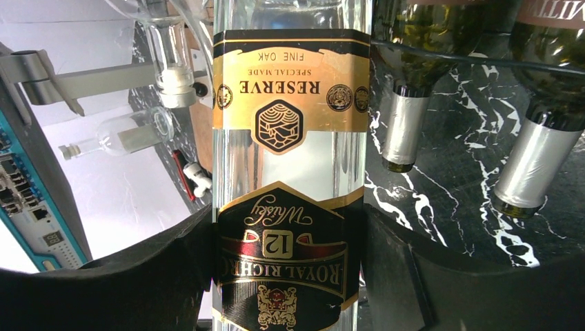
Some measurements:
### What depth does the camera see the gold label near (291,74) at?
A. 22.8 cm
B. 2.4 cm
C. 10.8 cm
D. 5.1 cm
C. 10.8 cm

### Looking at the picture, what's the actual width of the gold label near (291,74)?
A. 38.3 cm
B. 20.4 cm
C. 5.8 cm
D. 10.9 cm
C. 5.8 cm

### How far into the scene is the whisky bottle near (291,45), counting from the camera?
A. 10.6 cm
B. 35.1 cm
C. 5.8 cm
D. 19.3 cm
A. 10.6 cm

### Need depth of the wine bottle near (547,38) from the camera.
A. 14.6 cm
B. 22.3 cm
A. 14.6 cm

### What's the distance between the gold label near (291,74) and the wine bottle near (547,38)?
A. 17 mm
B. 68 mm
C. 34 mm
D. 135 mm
D. 135 mm

